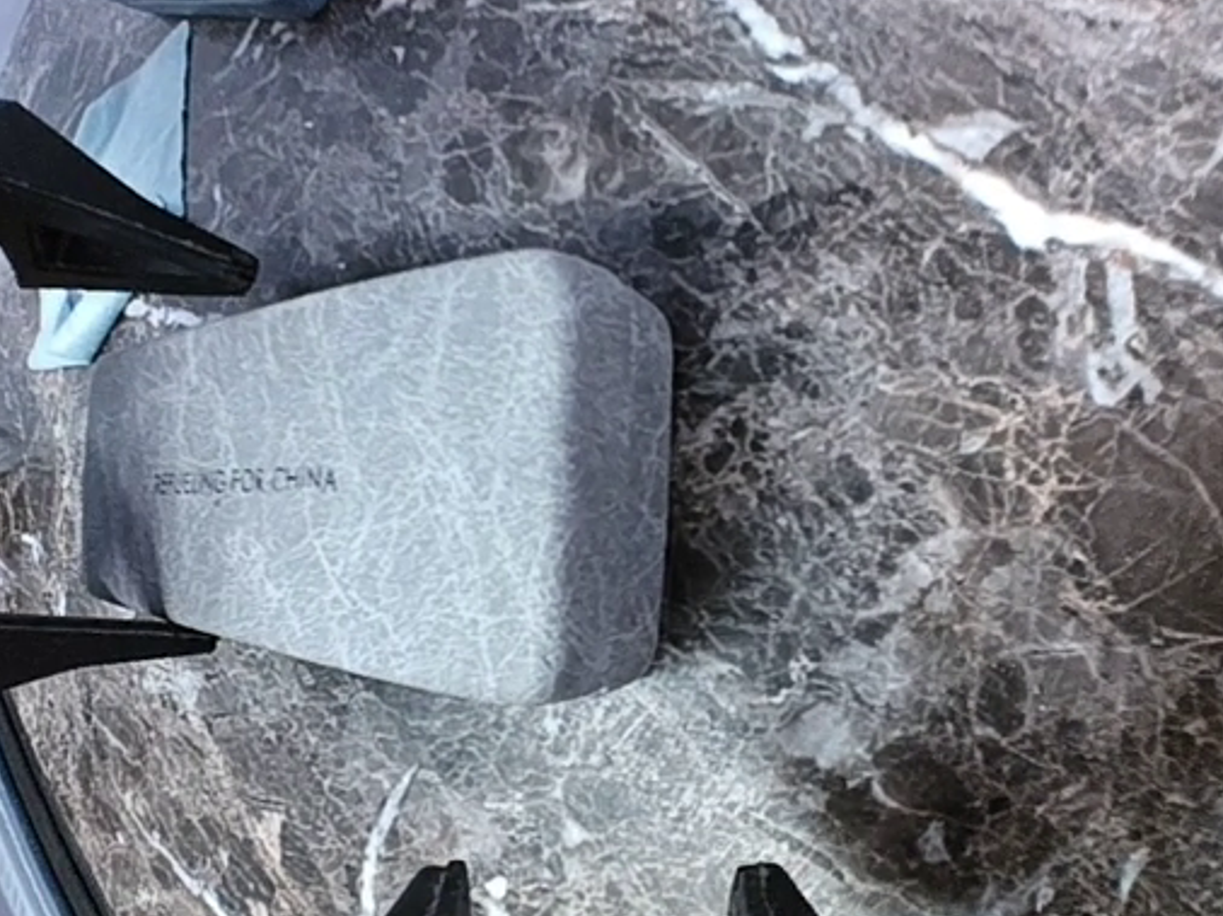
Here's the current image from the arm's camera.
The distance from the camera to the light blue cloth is 27 centimetres.
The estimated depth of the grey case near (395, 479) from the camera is 12 centimetres.
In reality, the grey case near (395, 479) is 6 centimetres wide.
